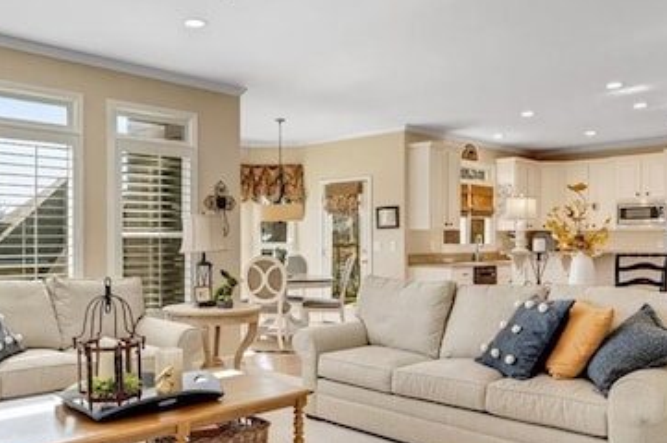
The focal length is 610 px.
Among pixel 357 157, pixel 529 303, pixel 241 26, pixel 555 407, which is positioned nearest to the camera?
pixel 555 407

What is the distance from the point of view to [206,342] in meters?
4.91

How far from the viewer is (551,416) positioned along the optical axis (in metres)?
3.10

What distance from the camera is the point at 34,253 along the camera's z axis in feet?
14.6

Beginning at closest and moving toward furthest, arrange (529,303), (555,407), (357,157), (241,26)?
1. (555,407)
2. (529,303)
3. (241,26)
4. (357,157)

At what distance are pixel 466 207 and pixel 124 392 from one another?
280 inches

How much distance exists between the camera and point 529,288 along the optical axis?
155 inches

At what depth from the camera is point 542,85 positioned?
6.31m

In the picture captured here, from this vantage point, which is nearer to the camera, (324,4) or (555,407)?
(555,407)

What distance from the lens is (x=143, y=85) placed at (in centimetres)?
525

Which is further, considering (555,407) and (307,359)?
(307,359)

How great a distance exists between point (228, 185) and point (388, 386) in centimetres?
294

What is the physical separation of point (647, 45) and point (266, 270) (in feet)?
12.1

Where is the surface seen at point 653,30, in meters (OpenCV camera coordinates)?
(2.25, -1.36, 4.76)

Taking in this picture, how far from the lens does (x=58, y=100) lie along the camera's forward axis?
15.3 feet

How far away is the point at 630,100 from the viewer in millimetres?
7042

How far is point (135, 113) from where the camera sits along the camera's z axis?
520 cm

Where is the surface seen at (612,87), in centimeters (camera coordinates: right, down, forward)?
(268, -130, 644)

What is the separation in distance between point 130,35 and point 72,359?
2.39m

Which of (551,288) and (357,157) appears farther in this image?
(357,157)

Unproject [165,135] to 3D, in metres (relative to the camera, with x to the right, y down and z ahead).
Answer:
(-1.56, -0.79, 5.48)

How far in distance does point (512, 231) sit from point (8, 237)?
312 inches

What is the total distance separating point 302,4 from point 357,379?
7.96 feet
